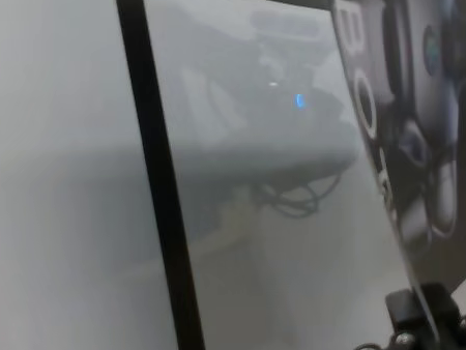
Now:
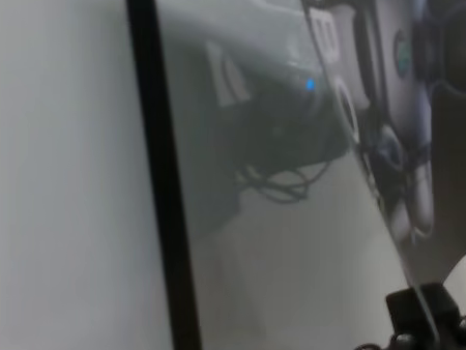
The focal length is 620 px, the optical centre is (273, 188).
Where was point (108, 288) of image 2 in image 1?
[122, 320]
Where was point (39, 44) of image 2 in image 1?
[60, 127]
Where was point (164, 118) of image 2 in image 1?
[168, 172]
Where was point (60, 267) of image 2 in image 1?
[81, 306]
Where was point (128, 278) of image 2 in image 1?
[140, 310]
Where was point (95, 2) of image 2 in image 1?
[106, 85]
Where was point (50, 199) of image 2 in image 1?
[72, 251]
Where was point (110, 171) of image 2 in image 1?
[121, 223]
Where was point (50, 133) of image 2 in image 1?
[70, 197]
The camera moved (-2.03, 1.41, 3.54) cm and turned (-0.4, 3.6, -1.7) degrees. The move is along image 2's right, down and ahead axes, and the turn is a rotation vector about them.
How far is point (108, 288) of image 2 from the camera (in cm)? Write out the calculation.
Same point in image 1: (122, 320)
Lens distortion: small
Without the rotation = (122, 320) rotated by (0.4, -3.6, 1.7) degrees = (76, 313)
Shift in x = 76 - 108 = -32 px
Pixels from centre = 76 - 273 = -197 px
Depth = (focal length * move right - pixels from centre * move ahead) / shift = (620 * (-2.03) - (-197) * 3.54) / (-32) = (-1258.6 - (-697.38)) / (-32) = -561.22 / (-32) = 17.5 cm
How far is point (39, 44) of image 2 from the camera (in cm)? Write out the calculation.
Same point in image 1: (60, 127)
Lens distortion: small
Without the rotation = (60, 127) rotated by (0.4, -3.6, 1.7) degrees = (17, 114)
Shift in y = 114 - 44 = 70 px
Pixels from centre = 114 - 188 = -74 px
Depth = (focal length * move down - pixels from centre * move ahead) / shift = (620 * 1.41 - (-74) * 3.54) / 70 = (874.2 - (-261.96)) / 70 = 1136.16 / 70 = 16.2 cm
